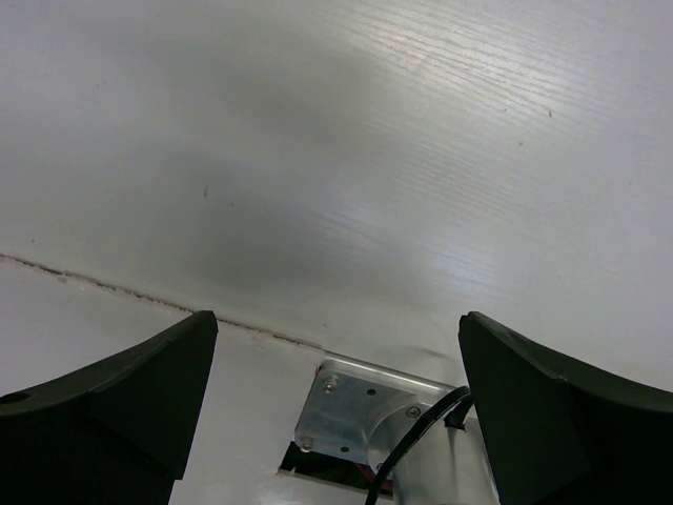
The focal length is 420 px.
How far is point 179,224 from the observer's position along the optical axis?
9.94 inches

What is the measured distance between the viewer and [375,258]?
0.26 m

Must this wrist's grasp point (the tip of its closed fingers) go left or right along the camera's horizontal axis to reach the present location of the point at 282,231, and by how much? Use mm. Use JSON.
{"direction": "left", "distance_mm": 35}

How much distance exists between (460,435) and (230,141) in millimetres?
235

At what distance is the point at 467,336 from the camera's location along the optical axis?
139 millimetres

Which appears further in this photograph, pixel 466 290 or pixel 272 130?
pixel 466 290

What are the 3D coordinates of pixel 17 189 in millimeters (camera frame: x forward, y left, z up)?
(247, 197, 41)

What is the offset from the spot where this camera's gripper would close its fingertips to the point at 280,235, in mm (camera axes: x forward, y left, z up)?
(104, 36, 35)

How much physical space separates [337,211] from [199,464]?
243 millimetres

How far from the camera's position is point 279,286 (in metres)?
0.27

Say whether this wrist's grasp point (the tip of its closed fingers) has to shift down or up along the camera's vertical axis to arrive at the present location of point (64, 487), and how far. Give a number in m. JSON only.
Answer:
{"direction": "down", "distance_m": 0.017}

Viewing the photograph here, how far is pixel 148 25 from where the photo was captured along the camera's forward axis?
0.21 metres

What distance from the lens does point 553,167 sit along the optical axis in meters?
0.23

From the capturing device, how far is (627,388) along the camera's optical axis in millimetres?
78

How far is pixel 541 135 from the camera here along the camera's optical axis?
0.732 ft

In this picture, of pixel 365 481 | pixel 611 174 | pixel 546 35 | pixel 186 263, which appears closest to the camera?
pixel 546 35

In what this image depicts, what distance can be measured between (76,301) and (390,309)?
0.21 meters

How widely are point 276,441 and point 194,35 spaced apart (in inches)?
11.05

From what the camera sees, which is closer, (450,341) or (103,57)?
(103,57)

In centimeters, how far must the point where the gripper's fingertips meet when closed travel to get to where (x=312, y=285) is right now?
11.9

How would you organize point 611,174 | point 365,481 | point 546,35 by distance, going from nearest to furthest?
point 546,35 < point 611,174 < point 365,481

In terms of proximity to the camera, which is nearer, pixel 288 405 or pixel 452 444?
pixel 452 444

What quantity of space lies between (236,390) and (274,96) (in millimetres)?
204

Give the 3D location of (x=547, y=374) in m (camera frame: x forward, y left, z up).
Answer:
(0.086, -0.043, -0.024)

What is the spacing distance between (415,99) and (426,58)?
0.066 feet

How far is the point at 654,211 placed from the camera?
238mm

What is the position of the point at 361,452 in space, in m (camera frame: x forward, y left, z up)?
(0.283, -0.012, -0.134)
